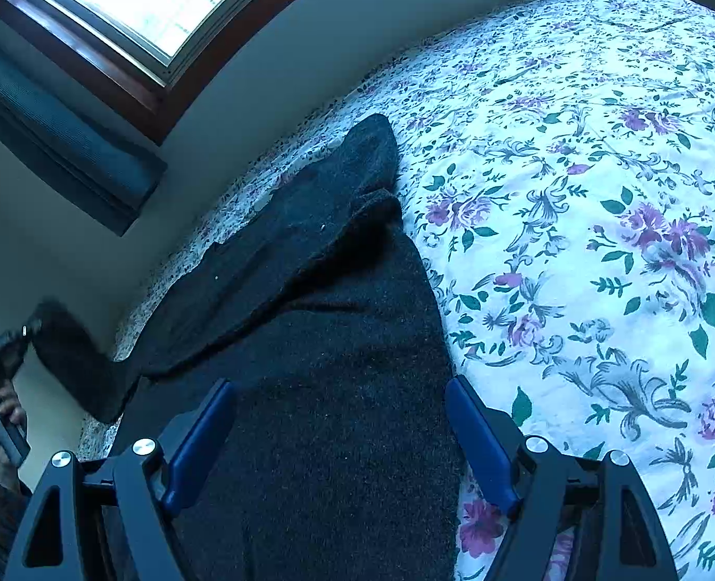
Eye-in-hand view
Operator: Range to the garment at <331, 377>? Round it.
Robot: Depth: 17 centimetres.
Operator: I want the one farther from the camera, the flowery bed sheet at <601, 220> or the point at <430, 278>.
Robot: The point at <430, 278> is more distant.
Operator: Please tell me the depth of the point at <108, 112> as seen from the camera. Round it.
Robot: Approximately 57 centimetres.
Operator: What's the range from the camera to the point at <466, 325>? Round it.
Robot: That's 14 centimetres.
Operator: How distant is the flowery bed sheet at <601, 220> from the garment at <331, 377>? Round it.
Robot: Close to 16 centimetres.
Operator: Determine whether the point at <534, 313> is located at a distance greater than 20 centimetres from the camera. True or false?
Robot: False
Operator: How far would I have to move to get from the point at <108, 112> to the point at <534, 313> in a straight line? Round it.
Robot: I'd say 99 centimetres.
